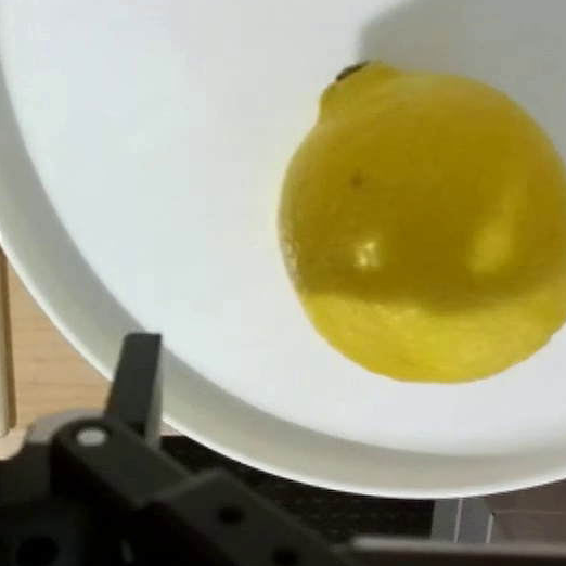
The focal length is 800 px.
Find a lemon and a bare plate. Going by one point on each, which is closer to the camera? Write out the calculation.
Lemon: at (433, 231), depth: about 15.4 cm
Bare plate: at (155, 101), depth: about 20.0 cm
Compare the depths: 15.4 < 20.0
Closer to the camera: lemon
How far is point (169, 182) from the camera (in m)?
0.21
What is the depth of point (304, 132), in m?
0.21
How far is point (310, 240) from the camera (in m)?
0.17
